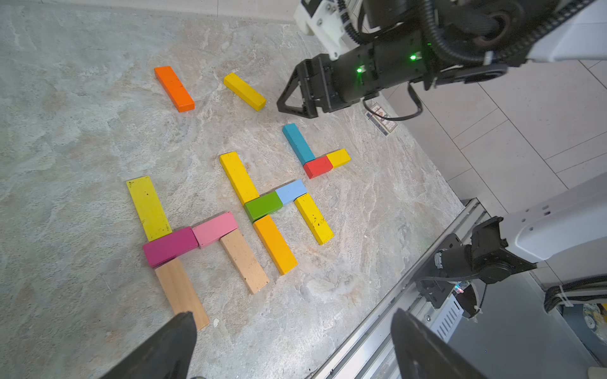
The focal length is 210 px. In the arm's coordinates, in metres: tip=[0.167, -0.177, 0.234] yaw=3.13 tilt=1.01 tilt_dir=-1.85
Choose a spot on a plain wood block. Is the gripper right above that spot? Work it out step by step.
Plain wood block: at (237, 248)
Spot straight below the gripper: (229, 318)
Error right in the image ~ -0.002 m
Error up in the image ~ 0.086 m
Image right, in the arm's axes = (cos(yaw), sin(yaw)) = (cos(3.13), sin(3.13)) = (-1.000, 0.012)
Image up, in the arm's axes = (-sin(yaw), cos(yaw)) = (-0.012, -1.000)
Move = error right * image right + error up * image up = -0.002 * (-1.000, 0.012) + 0.086 * (-0.012, -1.000) = (0.001, -0.086) m
Target = tip + move = (0.167, -0.177) + (0.001, -0.086) = (0.168, -0.263) m
Length of the move = sqrt(0.001**2 + (-0.086)**2) = 0.086 m
Lined up (within 0.02 m)? 0.086 >= 0.02, so no
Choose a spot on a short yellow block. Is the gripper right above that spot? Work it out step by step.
Short yellow block: at (321, 231)
Spot straight below the gripper: (229, 318)
Error right in the image ~ 0.139 m
Error up in the image ~ 0.127 m
Image right, in the arm's axes = (cos(yaw), sin(yaw)) = (cos(3.13), sin(3.13)) = (-1.000, 0.012)
Image up, in the arm's axes = (-sin(yaw), cos(yaw)) = (-0.012, -1.000)
Move = error right * image right + error up * image up = 0.139 * (-1.000, 0.012) + 0.127 * (-0.012, -1.000) = (-0.141, -0.125) m
Target = tip + move = (0.167, -0.177) + (-0.141, -0.125) = (0.026, -0.302) m
Length of the move = sqrt((-0.141)**2 + (-0.125)**2) = 0.188 m
Lined up (within 0.02 m)? 0.188 >= 0.02, so no
